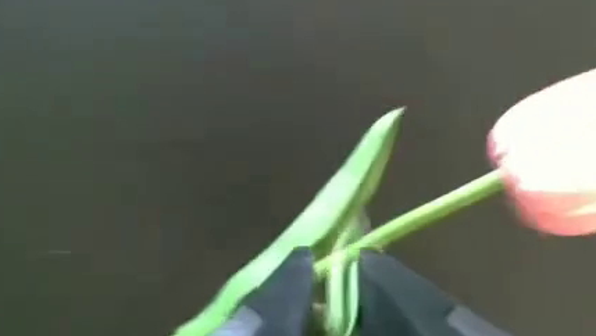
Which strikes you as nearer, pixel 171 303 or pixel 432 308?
pixel 432 308

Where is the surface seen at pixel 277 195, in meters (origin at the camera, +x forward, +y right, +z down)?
(0.205, -0.009, 0.013)

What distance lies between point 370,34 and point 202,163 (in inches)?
3.71

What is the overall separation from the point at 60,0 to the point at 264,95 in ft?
0.304

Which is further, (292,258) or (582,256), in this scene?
(582,256)

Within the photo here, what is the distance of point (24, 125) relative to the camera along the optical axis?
0.192 m

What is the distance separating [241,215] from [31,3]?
0.124 meters

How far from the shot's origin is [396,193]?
0.692 feet

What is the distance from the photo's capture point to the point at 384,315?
8.1cm

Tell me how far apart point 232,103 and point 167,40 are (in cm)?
3.8

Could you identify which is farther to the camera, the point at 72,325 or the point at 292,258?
the point at 72,325

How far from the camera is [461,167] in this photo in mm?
213

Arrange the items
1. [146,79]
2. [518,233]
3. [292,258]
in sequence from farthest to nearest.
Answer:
[518,233] → [146,79] → [292,258]

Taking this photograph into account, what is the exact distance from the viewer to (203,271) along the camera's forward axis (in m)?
0.205

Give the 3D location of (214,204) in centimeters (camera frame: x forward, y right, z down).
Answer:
(20.3, -3.7, 1.7)

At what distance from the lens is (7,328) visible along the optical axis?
198mm

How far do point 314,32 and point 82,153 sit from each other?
0.114m

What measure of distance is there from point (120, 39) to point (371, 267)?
0.510ft

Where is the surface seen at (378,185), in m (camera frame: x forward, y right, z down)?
(0.209, 0.037, 0.008)

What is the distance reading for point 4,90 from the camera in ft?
0.625

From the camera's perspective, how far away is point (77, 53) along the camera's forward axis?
192mm

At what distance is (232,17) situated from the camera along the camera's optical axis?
197 mm

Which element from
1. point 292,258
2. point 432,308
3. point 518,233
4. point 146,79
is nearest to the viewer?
point 432,308
